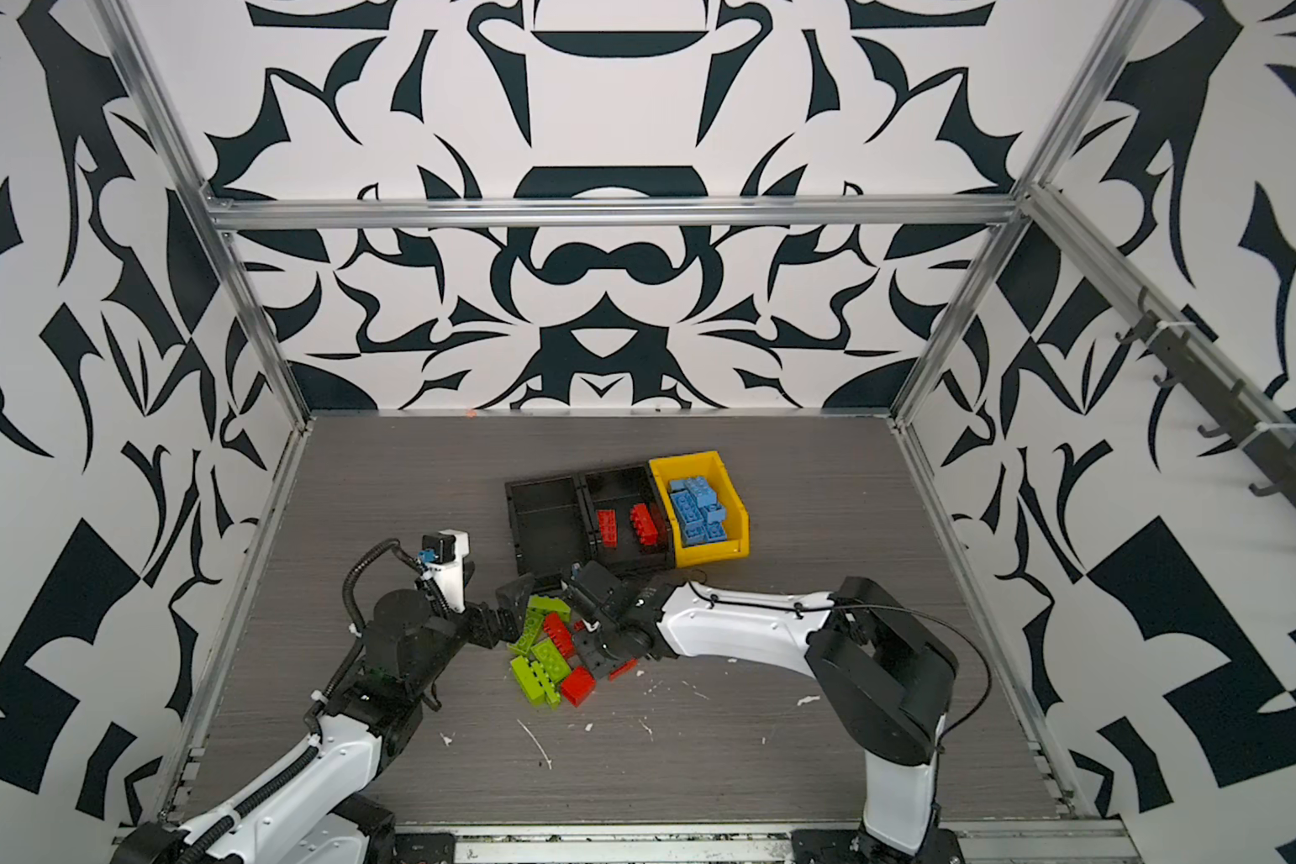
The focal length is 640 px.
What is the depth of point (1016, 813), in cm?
80.1
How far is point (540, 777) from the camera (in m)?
0.83
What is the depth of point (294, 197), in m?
0.96
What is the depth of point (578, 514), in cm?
100.2
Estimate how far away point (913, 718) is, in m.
0.49
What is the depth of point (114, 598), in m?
0.79
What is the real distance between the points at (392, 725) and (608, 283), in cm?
76.2
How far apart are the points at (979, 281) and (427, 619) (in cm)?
100.8
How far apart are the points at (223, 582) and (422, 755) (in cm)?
44.3
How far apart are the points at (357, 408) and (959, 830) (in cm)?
117.9
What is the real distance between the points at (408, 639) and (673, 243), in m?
0.74
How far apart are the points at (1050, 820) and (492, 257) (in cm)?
110.1
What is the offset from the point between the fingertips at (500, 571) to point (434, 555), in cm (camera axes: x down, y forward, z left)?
-3.5, -12.1, 6.0
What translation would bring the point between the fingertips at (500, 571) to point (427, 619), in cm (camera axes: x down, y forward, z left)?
2.2, -19.3, 5.1
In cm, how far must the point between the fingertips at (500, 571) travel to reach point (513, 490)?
21.6
